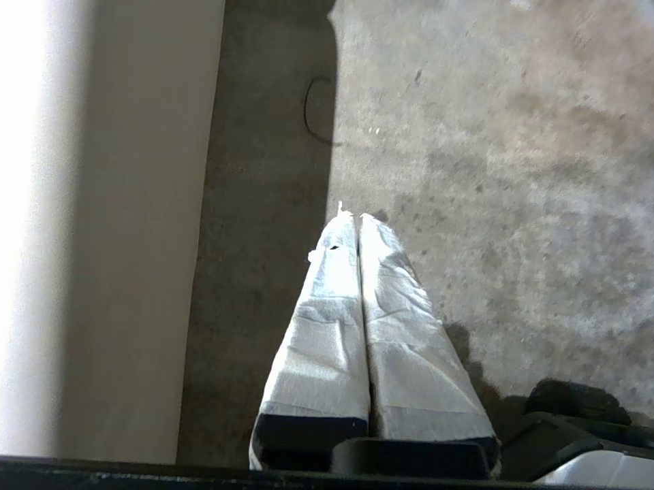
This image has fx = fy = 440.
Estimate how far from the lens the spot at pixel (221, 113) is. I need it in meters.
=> 0.582 m.
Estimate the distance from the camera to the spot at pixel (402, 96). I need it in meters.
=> 0.594 m.
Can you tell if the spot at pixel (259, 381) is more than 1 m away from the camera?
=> No.
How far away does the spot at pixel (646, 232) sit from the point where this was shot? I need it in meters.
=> 0.607 m.
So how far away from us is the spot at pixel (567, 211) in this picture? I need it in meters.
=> 0.602 m.
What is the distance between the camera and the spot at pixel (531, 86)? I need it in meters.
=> 0.603 m.
